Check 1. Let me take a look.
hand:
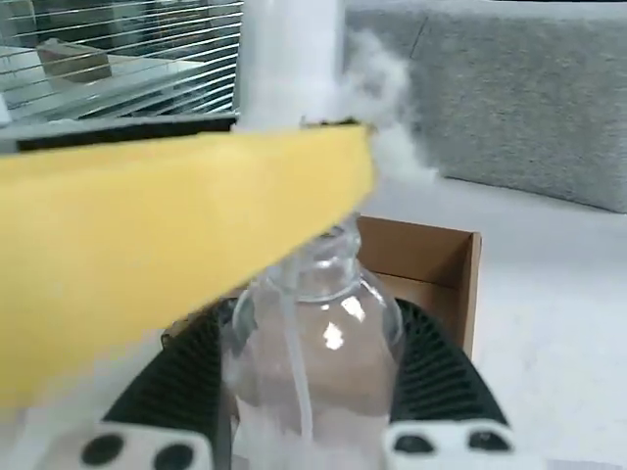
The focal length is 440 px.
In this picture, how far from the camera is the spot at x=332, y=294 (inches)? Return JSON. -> {"answer_in": 4}
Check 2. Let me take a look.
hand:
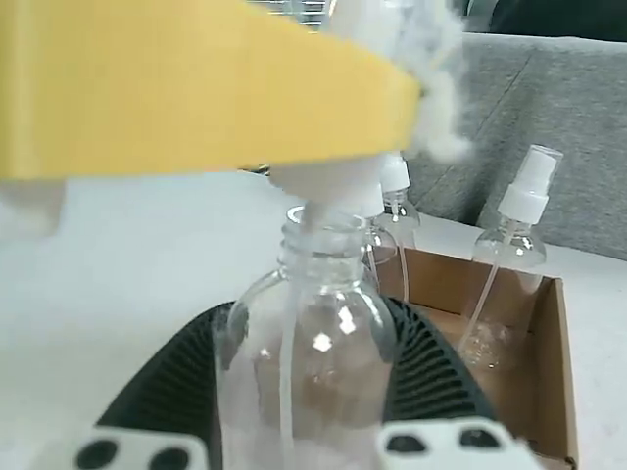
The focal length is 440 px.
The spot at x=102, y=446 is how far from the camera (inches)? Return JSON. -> {"answer_in": 3}
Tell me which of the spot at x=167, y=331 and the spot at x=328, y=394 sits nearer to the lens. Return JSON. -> {"answer": "spot at x=328, y=394"}
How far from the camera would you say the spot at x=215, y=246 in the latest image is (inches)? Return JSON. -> {"answer_in": 20}
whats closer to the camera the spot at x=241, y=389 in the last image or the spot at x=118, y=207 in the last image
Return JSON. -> {"answer": "spot at x=241, y=389 in the last image"}
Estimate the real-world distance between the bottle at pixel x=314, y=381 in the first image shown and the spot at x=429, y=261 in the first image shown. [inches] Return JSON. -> {"answer_in": 10}
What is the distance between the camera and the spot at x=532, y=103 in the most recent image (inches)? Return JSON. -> {"answer_in": 18}
